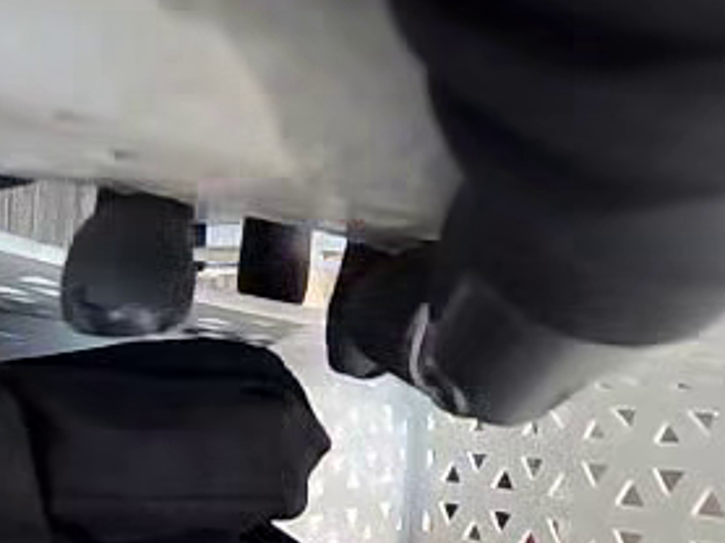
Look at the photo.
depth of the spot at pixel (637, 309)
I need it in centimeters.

6.9 centimeters

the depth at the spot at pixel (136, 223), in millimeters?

89 millimeters

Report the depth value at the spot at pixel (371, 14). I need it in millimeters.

60 millimeters

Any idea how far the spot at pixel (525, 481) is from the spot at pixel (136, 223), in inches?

6.8 inches

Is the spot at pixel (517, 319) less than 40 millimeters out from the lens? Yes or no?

no

